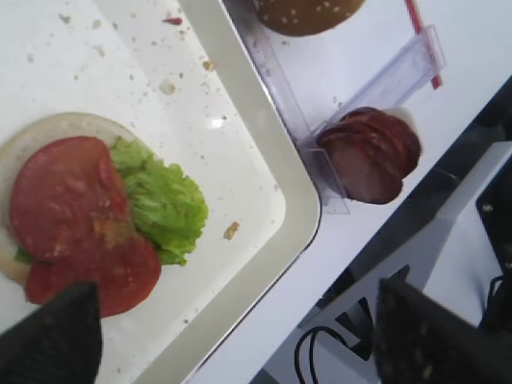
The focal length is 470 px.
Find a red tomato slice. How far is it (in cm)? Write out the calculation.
Position in the image: (68, 188)
Opposite edges: (40, 149), (84, 237)
Apparent size = √((84 - 40)² + (237 - 149)²) = 98 px
Actual size ≈ 4.1 cm
Distance from the camera = focal length × actual size / apparent size = 470 × 4.1 / 98 = 19.7 cm
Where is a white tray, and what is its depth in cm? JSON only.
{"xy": [13, 61], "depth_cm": 21.6}
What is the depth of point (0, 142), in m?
0.217
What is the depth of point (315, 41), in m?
0.322
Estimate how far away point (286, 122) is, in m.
0.284
